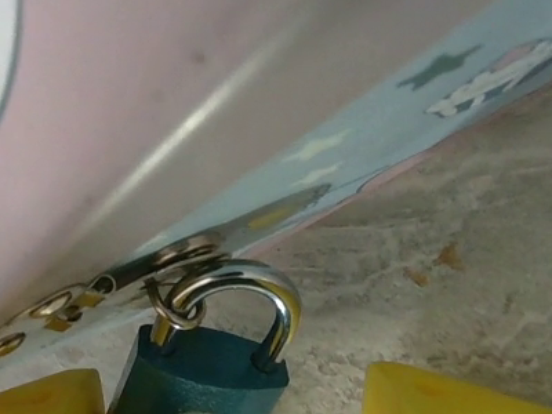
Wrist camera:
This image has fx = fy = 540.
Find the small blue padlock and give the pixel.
198,402
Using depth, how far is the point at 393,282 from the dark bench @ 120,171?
I'd need a view that shows the dark bench, and this one doesn't.
